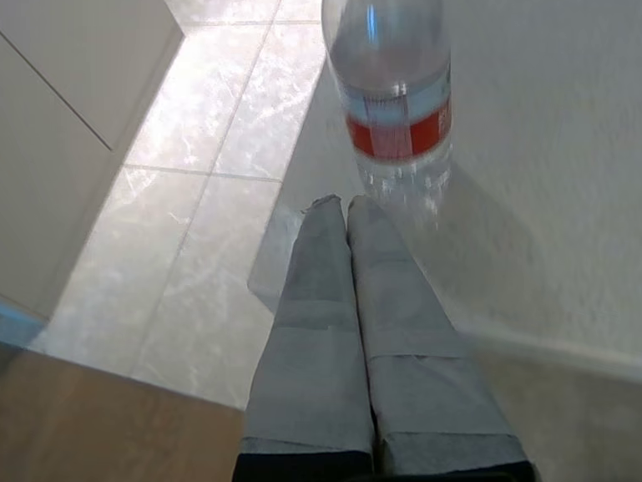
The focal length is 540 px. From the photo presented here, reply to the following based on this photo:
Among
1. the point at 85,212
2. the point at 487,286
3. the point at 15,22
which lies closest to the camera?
the point at 487,286

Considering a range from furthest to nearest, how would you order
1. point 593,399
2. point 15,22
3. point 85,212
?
1. point 85,212
2. point 15,22
3. point 593,399

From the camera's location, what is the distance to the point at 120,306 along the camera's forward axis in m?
1.562

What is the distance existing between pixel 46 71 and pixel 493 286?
1.535m

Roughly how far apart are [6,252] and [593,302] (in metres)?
1.501

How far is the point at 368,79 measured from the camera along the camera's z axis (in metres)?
0.283

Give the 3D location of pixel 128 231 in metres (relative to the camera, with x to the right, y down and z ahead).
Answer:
(-0.615, -0.028, 1.693)

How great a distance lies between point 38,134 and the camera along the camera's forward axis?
1.499m

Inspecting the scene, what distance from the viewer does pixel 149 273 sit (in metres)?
1.592

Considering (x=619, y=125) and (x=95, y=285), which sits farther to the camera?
(x=95, y=285)

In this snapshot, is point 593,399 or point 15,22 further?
point 15,22

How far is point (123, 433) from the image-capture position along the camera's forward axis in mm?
1338

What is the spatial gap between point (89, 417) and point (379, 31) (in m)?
1.402

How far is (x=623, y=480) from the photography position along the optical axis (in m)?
1.063

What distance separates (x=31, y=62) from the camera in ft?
4.750

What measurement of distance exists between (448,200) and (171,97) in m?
1.731

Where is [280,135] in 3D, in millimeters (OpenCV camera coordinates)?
(-132, -330, 1711)

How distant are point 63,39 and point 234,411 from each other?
3.816 ft

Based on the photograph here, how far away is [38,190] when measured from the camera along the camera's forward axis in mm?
1518

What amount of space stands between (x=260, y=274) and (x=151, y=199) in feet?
4.686

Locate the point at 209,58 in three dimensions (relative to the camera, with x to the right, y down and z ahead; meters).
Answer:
(-0.414, -0.672, 1.983)

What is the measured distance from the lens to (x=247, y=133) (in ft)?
5.740
